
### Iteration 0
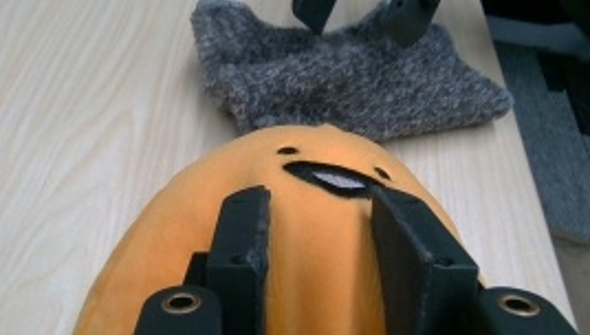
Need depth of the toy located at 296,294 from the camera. 0.096 m
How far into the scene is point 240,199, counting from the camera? 0.104 m
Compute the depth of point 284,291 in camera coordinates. 0.096 m
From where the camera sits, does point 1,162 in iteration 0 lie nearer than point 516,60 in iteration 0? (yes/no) yes
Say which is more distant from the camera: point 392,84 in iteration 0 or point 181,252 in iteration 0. point 392,84 in iteration 0

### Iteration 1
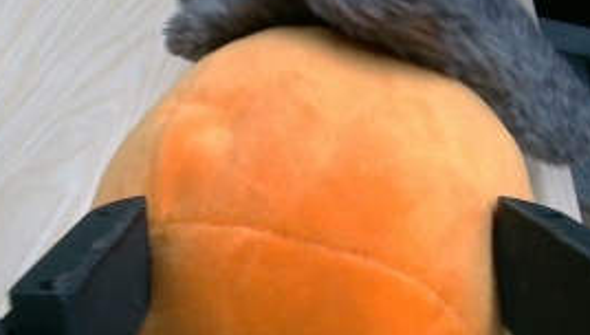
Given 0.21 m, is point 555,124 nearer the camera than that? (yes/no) yes

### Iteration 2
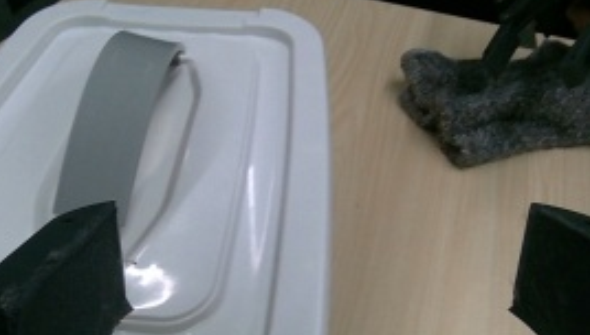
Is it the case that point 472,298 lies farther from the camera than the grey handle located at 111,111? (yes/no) yes
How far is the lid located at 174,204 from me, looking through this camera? 0.179 m
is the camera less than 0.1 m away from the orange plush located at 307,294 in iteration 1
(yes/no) yes
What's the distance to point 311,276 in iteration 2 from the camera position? 0.159 m
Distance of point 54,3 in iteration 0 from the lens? 0.364 m
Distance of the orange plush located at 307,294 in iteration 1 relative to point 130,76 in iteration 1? 0.222 m
